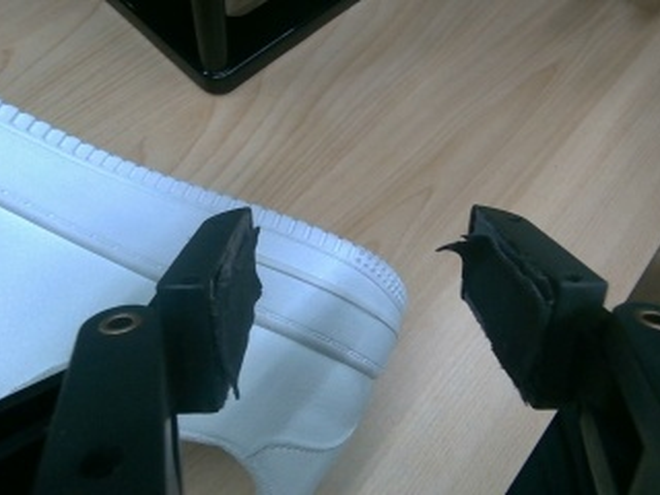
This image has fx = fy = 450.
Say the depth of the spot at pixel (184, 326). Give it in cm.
8cm

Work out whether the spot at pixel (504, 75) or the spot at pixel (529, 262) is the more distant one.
the spot at pixel (504, 75)

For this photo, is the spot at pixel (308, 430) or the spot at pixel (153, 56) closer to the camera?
the spot at pixel (308, 430)

